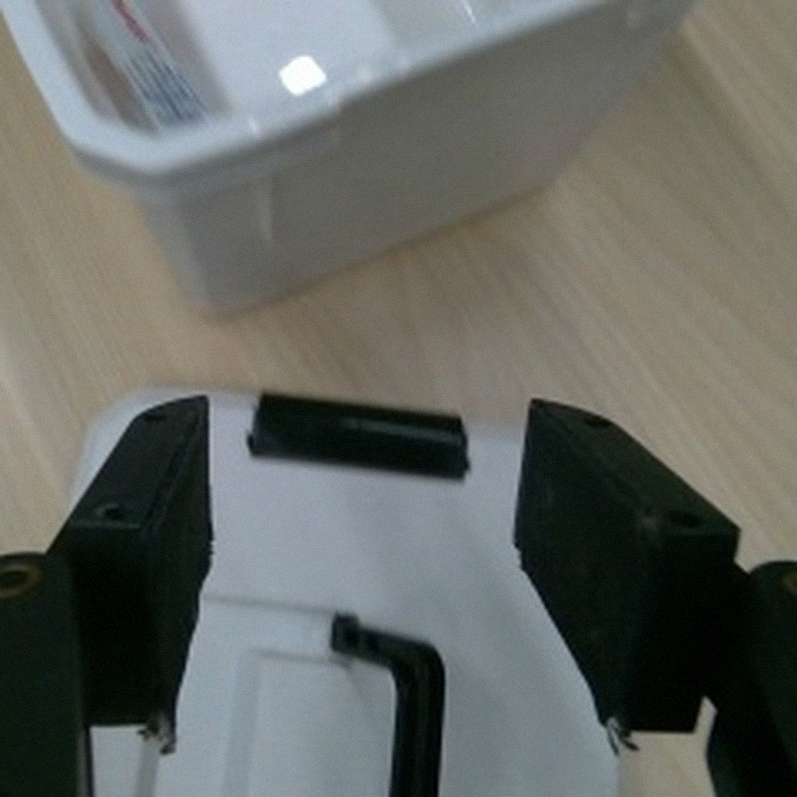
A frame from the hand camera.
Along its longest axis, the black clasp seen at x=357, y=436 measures 68 millimeters.
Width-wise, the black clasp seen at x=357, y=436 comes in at 19 millimeters.
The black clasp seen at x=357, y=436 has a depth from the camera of 231 millimeters.
